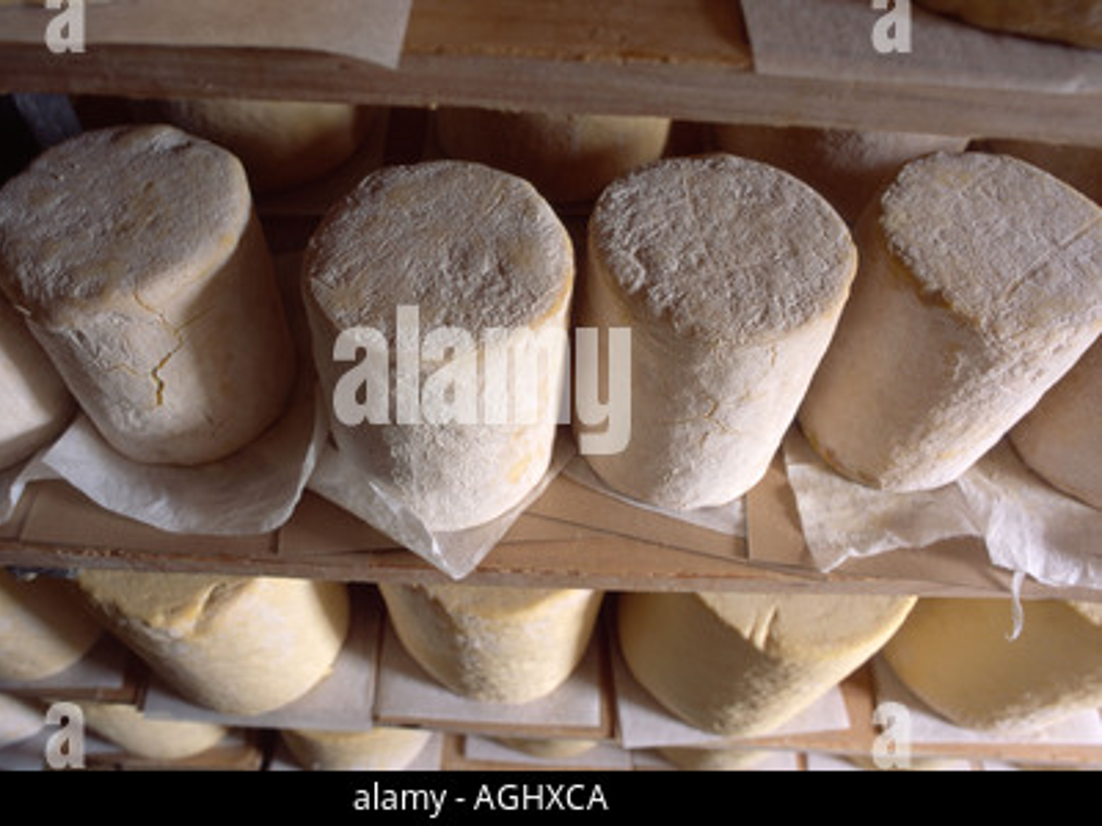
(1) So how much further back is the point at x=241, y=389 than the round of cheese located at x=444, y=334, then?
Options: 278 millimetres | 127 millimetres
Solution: 127 millimetres
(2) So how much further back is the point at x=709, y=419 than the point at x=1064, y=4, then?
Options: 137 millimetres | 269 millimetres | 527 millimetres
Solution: 137 millimetres
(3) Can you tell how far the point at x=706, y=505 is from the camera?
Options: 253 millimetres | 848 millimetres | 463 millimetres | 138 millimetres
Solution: 848 millimetres
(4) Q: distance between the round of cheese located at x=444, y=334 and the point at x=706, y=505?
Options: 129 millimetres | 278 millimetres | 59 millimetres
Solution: 278 millimetres
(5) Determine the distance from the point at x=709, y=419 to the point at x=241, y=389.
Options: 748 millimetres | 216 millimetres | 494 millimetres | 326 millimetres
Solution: 326 millimetres
